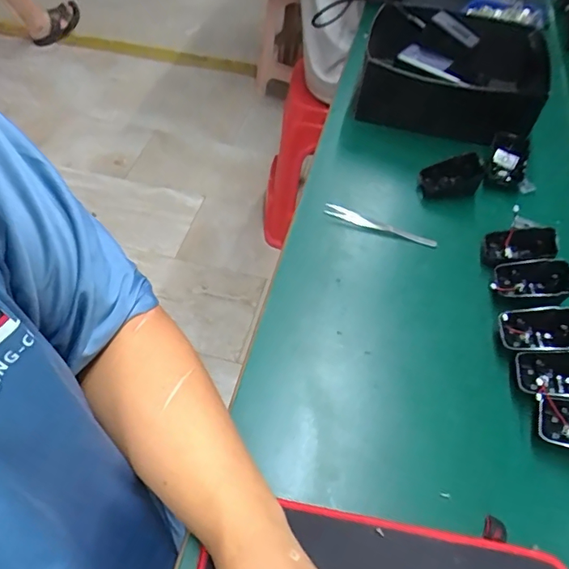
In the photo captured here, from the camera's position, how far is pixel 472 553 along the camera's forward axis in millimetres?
347

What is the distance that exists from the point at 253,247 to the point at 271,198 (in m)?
0.158

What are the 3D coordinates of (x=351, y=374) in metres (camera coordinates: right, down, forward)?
(0.063, 0.085, 0.446)

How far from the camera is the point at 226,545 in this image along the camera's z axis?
296 millimetres

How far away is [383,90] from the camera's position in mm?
638

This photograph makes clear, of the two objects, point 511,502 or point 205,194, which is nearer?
point 511,502

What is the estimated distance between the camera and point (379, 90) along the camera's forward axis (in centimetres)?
64.5

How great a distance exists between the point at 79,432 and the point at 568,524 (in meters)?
0.366

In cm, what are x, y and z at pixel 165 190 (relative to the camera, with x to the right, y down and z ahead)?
(-38.5, -30.3, 153.4)

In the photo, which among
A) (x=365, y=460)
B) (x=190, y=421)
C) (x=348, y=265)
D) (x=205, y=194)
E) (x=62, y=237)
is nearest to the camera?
(x=62, y=237)

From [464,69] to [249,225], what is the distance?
850 millimetres

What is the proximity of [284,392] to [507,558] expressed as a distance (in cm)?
20.9

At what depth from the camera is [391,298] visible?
0.496 meters

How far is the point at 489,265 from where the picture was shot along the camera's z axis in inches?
20.19

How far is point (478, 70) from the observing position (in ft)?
2.284

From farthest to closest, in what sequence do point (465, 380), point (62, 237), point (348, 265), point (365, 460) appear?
point (348, 265), point (465, 380), point (365, 460), point (62, 237)

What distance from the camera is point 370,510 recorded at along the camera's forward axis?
36.4cm

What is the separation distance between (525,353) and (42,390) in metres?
0.394

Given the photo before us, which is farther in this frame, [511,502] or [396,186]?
[396,186]

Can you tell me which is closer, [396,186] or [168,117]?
[396,186]

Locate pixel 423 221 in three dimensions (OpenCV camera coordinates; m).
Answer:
(0.163, -0.074, 0.562)

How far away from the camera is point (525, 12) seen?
74.4 cm

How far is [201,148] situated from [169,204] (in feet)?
1.018
